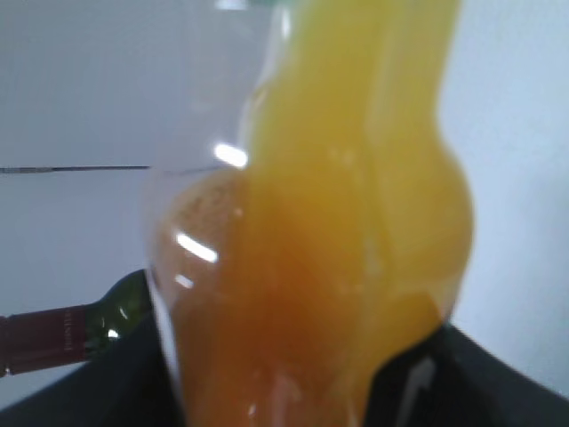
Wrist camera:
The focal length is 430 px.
Say which is nearer to the lens: the surface at column 113, row 209 or the surface at column 109, row 375. Answer: The surface at column 109, row 375.
Distance between the surface at column 172, row 408 and the surface at column 491, row 350 please
Spell it out. Answer: One hundred fifty-six millimetres.
what is distance of the surface at column 55, row 324 to the camera
Spell it out. Answer: Two hundred seventeen millimetres.
The surface at column 491, row 350 is how far from the camera? Spell it out. Answer: One hundred ninety-six millimetres.
Determine the additional camera distance of the surface at column 147, row 164 over the surface at column 172, row 408. Spell it out. Answer: Two hundred seventy-six millimetres.
Give the 3D distance separating the surface at column 514, row 218 and the surface at column 109, row 375. Spell it out. Answer: One hundred sixty-eight millimetres.
depth from camera for the surface at column 514, row 218
Spell it out. Answer: One hundred eighty-five millimetres.
